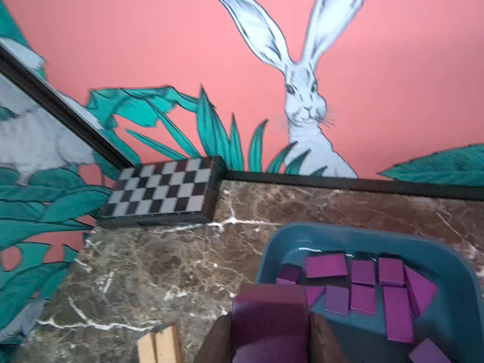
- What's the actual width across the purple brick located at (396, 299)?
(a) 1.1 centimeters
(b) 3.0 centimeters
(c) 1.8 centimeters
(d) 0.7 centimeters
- (b) 3.0 centimeters
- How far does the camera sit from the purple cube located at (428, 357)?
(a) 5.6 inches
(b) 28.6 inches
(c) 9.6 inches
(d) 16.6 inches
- (c) 9.6 inches
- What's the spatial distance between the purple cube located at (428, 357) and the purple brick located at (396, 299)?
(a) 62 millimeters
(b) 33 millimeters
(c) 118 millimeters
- (a) 62 millimeters
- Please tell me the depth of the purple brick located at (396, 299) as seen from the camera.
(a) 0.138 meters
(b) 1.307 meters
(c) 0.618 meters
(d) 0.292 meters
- (d) 0.292 meters
